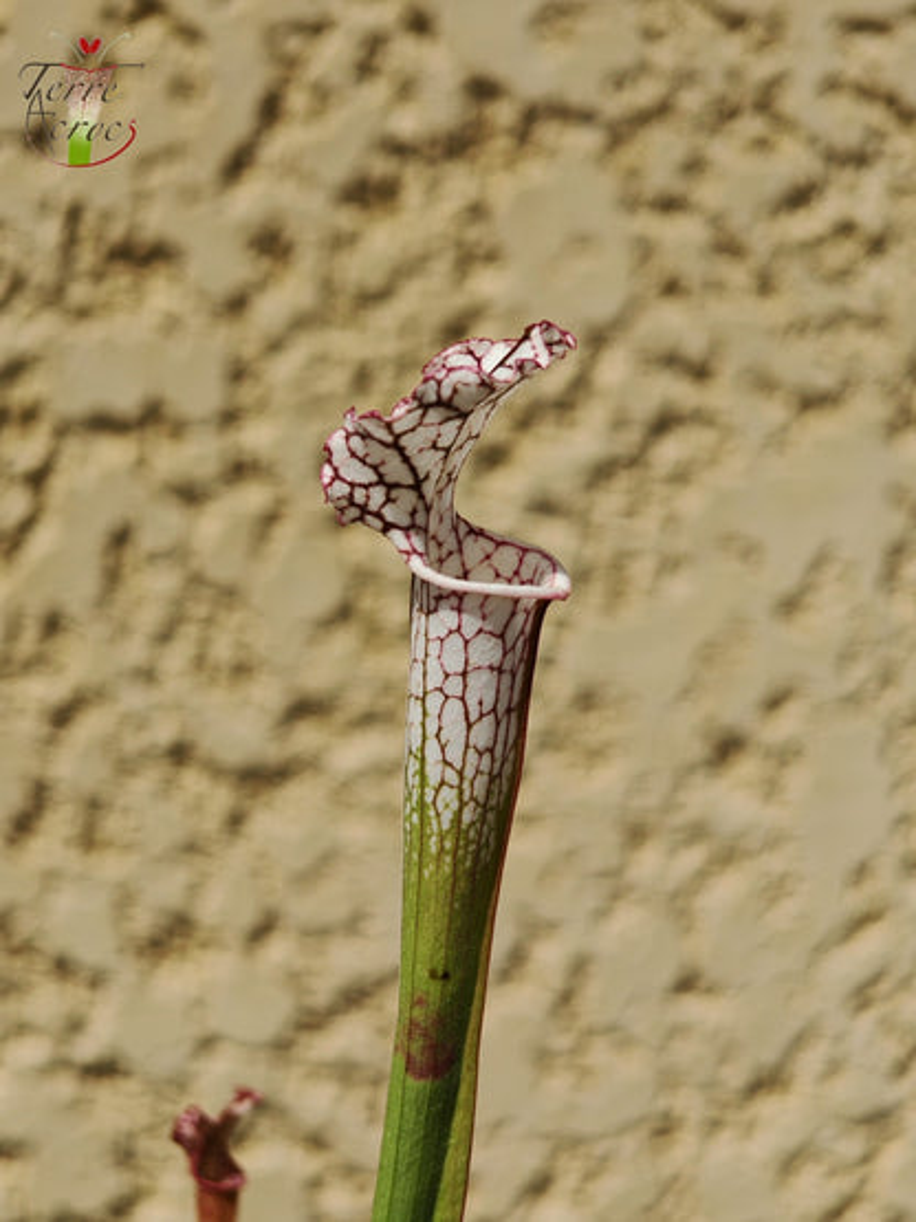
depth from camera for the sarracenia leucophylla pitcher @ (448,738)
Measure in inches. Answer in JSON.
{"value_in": 16.9}
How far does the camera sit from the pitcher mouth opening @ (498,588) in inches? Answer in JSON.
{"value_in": 16.6}
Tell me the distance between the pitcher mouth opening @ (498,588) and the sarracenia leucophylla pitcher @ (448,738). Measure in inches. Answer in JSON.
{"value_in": 1.5}
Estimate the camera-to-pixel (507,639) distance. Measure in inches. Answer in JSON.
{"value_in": 17.0}
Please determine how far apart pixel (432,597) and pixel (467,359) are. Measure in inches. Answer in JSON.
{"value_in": 2.2}
